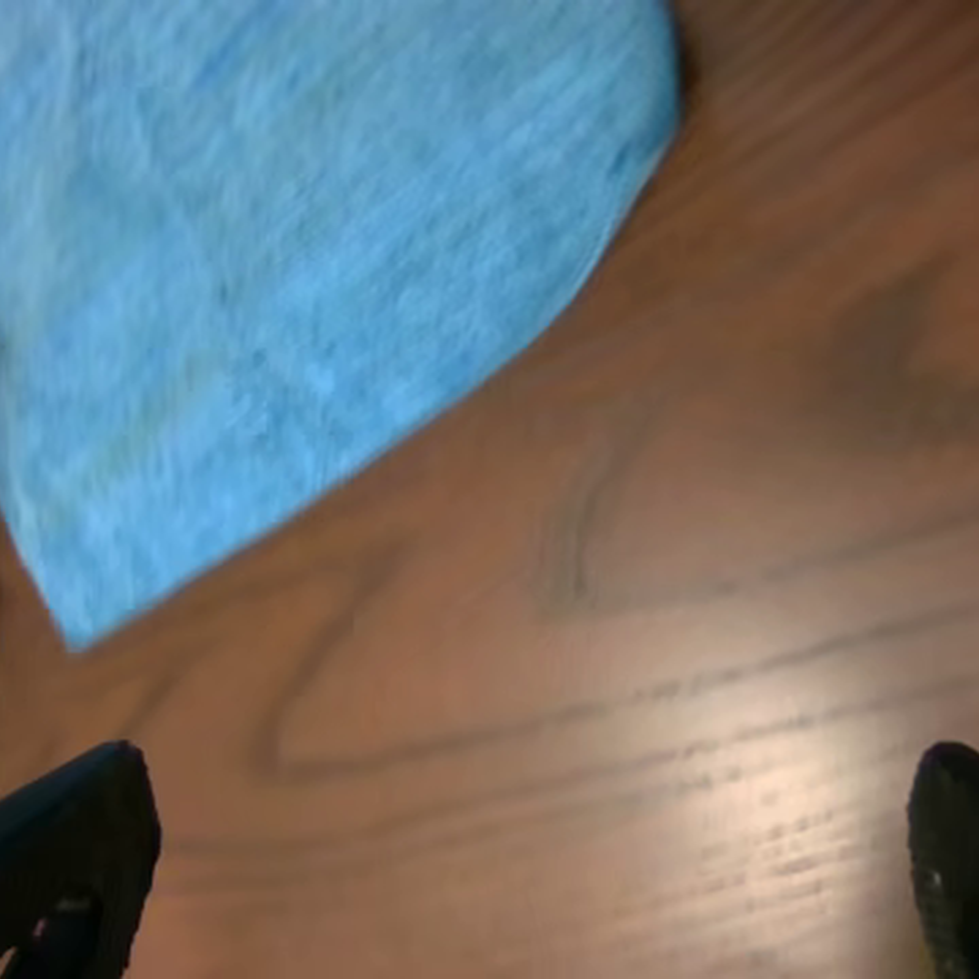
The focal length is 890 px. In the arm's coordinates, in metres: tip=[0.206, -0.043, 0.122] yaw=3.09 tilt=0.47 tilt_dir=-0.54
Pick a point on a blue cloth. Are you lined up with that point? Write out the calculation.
Blue cloth: pixel (240, 213)
Where the gripper would land: (749, 525)
Error right in the image ≈ -0.149 m
Error up in the image ≈ 0.076 m
Image right, in the arm's axes = (cos(yaw), sin(yaw)) = (cos(3.09), sin(3.09)) = (-0.999, 0.052)
Image up, in the arm's axes = (-sin(yaw), cos(yaw)) = (-0.052, -0.999)
Move = error right × image right + error up × image up = -0.149 × (-0.999, 0.052) + 0.076 × (-0.052, -0.999) = (0.145, -0.084) m
Target = tip + move = (0.206, -0.043) + (0.145, -0.084) = (0.351, -0.127) m
Distance to move = √(0.145² + (-0.084)²) = 0.168 m
Lined up (within 0.02 m)? 0.168 ≥ 0.02, so no
